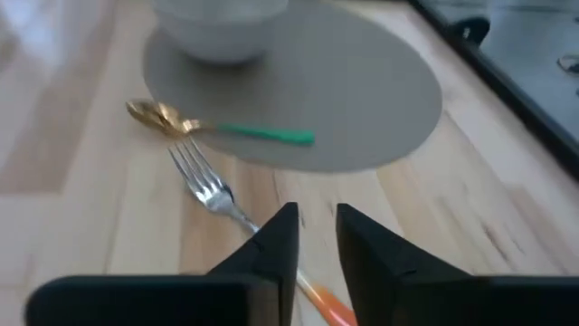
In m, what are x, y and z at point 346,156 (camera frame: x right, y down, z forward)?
(0.054, -0.009, 0.290)

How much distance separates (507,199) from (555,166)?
0.098 m

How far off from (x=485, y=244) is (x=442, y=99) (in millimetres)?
202

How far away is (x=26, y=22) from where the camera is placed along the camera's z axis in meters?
0.361

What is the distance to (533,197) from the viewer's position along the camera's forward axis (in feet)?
0.953

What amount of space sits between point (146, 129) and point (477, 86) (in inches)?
16.79

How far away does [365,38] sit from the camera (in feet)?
1.499

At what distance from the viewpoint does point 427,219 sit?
257mm

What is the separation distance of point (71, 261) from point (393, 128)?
30.8cm

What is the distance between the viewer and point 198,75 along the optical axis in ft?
1.116

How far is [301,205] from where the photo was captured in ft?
0.815

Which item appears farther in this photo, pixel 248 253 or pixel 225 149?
pixel 225 149

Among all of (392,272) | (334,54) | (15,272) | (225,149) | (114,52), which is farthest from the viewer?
(334,54)

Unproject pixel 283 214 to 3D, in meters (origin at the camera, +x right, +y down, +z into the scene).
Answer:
(-0.002, 0.016, 0.095)

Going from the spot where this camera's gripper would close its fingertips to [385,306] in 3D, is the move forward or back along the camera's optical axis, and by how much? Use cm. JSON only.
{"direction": "back", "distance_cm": 4.4}

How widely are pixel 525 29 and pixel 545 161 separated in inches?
163.20

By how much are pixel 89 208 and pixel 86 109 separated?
11.6 cm

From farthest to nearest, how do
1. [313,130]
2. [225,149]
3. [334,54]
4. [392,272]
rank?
[334,54] → [313,130] → [225,149] → [392,272]

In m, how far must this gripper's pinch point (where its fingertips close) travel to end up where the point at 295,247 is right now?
0.027

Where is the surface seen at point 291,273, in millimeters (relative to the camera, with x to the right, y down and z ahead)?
(0, 28, 77)

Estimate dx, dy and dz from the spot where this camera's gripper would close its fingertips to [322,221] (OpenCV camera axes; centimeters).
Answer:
(1.5, 2.7, 13.2)

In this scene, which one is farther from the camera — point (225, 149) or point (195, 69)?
point (195, 69)

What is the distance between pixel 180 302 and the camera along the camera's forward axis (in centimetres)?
3.7

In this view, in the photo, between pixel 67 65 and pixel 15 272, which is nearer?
pixel 15 272

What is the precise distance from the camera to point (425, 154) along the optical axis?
309mm

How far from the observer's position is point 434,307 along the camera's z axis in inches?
1.86

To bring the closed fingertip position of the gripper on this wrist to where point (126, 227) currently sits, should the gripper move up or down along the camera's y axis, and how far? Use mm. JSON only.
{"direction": "down", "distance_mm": 27}
